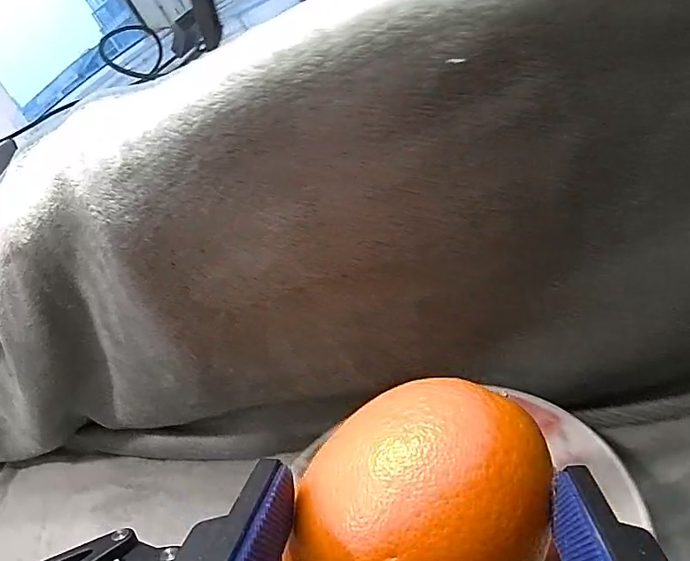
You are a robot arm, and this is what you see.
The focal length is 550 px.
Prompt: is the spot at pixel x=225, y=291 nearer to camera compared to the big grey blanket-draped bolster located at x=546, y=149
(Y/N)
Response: N

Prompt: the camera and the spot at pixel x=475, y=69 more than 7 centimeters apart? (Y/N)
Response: Y

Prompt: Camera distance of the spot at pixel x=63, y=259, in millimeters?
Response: 247 millimeters

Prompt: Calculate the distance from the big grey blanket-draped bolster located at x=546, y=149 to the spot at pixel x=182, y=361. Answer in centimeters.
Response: 18.5 centimeters

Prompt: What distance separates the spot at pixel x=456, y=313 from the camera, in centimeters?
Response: 19.9 centimeters

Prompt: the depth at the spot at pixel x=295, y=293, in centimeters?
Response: 20.5 centimeters

